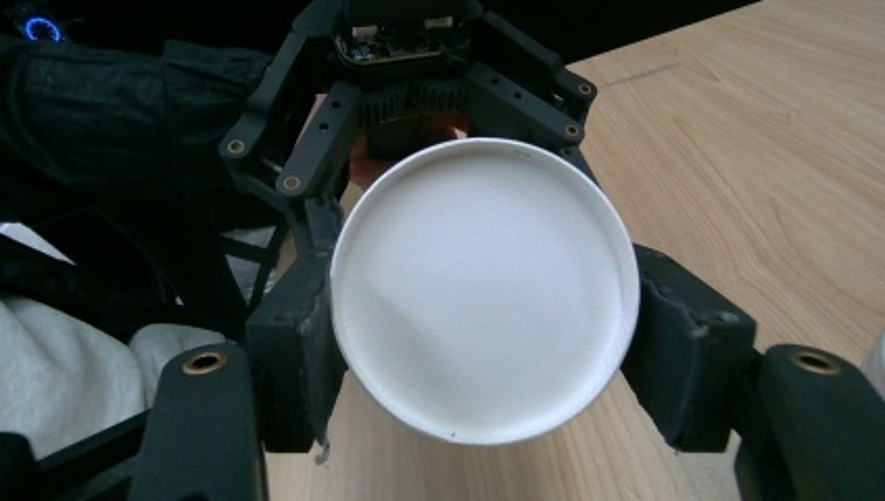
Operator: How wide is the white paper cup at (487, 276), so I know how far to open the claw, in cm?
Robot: 5.4
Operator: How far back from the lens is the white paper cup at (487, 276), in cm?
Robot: 8.3
